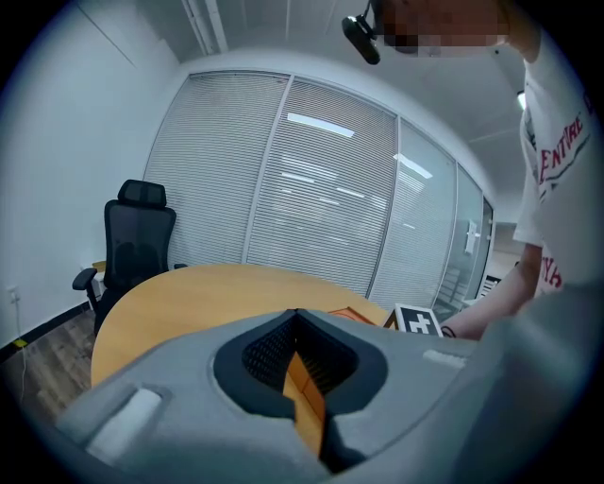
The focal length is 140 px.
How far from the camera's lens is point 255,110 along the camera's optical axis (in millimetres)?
891

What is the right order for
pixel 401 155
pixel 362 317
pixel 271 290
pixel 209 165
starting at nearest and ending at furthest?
pixel 362 317
pixel 271 290
pixel 209 165
pixel 401 155

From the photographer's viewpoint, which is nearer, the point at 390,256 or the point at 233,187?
the point at 233,187

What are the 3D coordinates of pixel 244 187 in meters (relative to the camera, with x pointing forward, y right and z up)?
(0.965, -0.410, 0.381)

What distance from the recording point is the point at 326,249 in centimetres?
108.9

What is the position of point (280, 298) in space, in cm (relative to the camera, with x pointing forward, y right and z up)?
(55.3, -8.3, -23.8)

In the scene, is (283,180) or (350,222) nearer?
(283,180)

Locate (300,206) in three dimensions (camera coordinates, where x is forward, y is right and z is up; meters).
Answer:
(1.025, -0.004, 0.244)

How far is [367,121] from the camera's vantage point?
1007 millimetres

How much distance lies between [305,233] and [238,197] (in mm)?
561

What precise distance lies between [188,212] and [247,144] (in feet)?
2.279

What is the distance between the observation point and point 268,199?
989mm

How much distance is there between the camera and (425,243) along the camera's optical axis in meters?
1.226

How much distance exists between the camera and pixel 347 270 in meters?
1.137

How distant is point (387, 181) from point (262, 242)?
117.1 centimetres

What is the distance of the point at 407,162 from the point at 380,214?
2.105 feet

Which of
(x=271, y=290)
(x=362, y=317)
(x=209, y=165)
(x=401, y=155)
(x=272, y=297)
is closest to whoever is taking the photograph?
(x=362, y=317)

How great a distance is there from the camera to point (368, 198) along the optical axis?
42.83 inches

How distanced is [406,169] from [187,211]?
1953 millimetres

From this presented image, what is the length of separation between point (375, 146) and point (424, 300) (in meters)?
1.780

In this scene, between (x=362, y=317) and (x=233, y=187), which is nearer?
(x=362, y=317)

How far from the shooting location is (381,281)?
46.97 inches

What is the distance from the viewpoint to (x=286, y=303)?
52.2 centimetres
